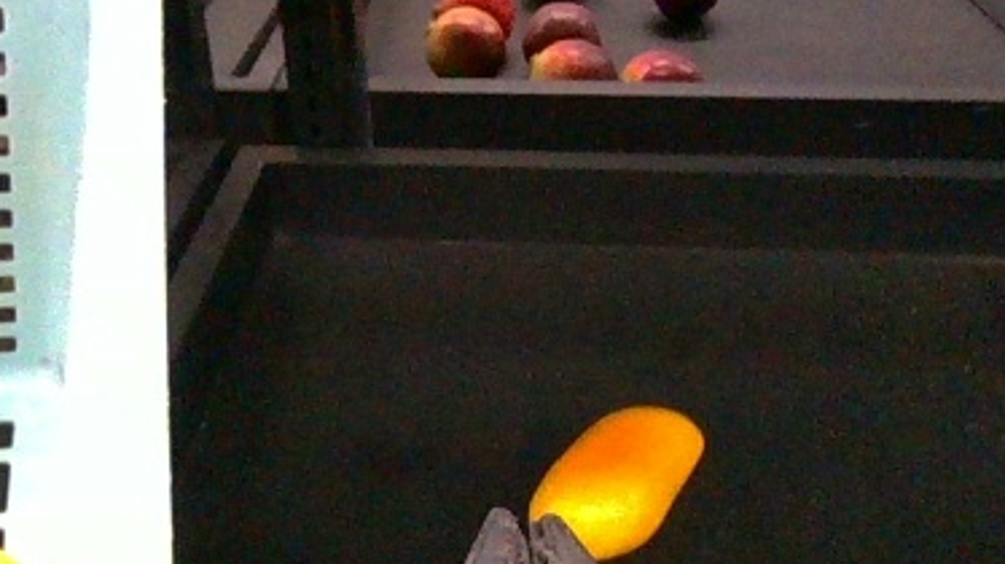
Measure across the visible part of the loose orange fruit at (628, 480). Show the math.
Physical span: about 6.8 cm
Opposite edges: (571, 445), (672, 506)
Span in the image = sqrt((672 - 571)^2 + (506 - 445)^2) = 118 px
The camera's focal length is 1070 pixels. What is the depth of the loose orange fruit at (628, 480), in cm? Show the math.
Distance from the camera = focal length * physical span / span in the image = 1070 * 6.8 / 118 = 61.7 cm
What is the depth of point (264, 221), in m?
0.823
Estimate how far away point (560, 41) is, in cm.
103.1
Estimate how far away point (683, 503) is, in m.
0.609
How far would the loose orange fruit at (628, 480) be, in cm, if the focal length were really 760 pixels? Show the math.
Distance from the camera = focal length * physical span / span in the image = 760 * 6.8 / 118 = 43.8 cm
